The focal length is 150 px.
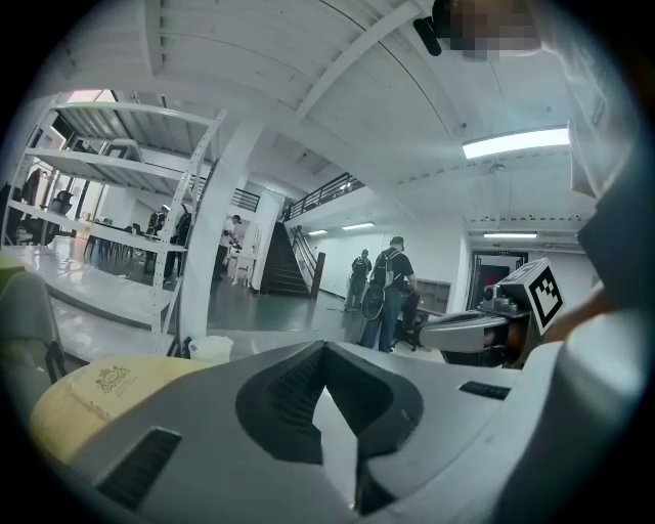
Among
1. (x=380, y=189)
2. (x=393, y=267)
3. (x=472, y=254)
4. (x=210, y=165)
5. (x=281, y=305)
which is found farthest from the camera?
(x=472, y=254)

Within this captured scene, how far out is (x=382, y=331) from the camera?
2080 millimetres

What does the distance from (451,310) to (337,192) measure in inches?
171.14

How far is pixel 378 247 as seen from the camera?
419.4cm

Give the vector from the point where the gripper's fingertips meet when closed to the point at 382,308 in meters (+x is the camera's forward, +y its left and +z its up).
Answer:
(1.939, -0.750, -0.640)

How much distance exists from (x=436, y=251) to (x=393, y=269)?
170.7 cm

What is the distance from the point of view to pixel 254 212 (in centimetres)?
662.9

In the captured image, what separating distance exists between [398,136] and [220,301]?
343.0 cm

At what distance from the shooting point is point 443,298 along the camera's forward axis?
2.562 m

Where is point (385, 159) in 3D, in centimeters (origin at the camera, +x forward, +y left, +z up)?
(203.3, -86.8, 152.7)

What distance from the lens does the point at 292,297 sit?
376.8 cm

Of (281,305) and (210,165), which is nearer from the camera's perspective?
(210,165)

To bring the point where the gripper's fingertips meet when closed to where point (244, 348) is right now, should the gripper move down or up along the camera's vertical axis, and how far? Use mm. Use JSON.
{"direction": "down", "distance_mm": 929}

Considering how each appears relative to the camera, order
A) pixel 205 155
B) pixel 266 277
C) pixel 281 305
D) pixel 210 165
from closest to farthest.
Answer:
pixel 205 155
pixel 210 165
pixel 281 305
pixel 266 277

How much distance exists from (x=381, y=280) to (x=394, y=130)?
6.546 feet

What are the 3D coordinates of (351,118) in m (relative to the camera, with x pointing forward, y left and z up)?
(1.458, -0.279, 1.694)

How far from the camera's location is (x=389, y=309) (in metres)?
2.013

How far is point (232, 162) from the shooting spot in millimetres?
1160

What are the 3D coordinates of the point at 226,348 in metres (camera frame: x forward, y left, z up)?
(0.929, 0.751, -0.662)

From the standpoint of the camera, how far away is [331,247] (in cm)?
590.3

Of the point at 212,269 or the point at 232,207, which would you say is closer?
the point at 212,269

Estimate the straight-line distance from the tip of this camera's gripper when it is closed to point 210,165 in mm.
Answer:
1819

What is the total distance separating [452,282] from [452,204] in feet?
5.233

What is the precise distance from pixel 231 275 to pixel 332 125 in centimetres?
488.0

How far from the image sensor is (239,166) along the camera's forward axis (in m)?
1.214

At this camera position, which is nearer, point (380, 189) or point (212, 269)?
point (212, 269)

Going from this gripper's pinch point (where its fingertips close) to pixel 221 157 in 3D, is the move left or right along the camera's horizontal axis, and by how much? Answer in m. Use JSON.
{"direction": "left", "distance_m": 0.974}
